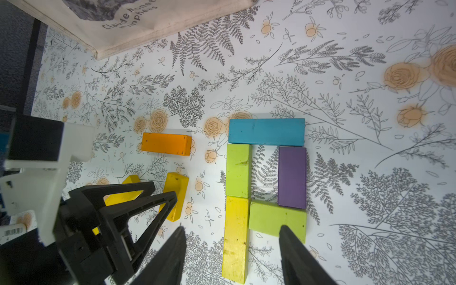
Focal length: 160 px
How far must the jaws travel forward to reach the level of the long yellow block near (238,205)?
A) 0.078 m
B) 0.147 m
A

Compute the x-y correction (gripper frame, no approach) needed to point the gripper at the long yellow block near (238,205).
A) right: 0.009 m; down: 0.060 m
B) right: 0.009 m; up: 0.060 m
A

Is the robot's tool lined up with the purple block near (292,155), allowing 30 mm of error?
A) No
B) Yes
A

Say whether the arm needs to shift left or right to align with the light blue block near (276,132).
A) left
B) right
B

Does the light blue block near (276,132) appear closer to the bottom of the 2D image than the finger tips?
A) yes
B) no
B

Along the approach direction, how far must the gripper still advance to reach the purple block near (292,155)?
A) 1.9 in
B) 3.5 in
B

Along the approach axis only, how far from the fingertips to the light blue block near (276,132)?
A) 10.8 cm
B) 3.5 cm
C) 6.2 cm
A

